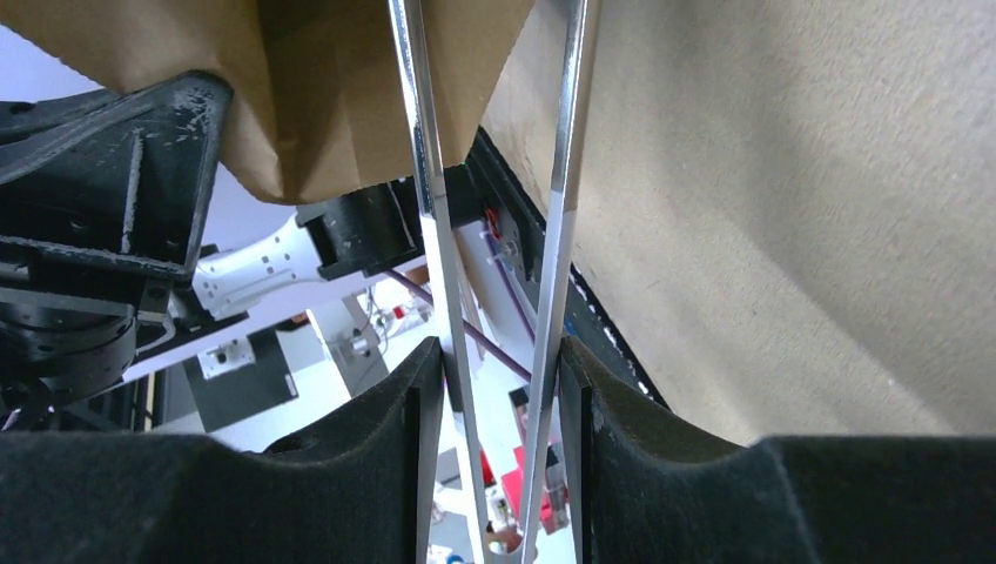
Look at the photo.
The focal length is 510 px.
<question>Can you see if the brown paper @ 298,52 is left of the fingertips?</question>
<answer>yes</answer>
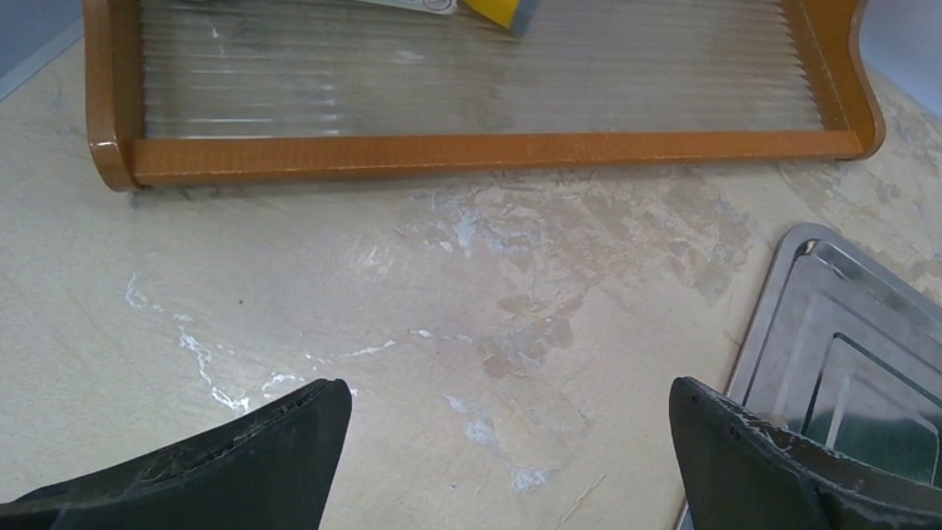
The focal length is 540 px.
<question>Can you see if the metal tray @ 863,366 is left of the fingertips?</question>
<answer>no</answer>
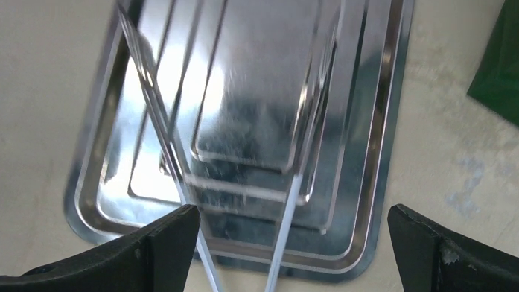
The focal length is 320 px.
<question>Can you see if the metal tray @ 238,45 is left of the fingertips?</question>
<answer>yes</answer>
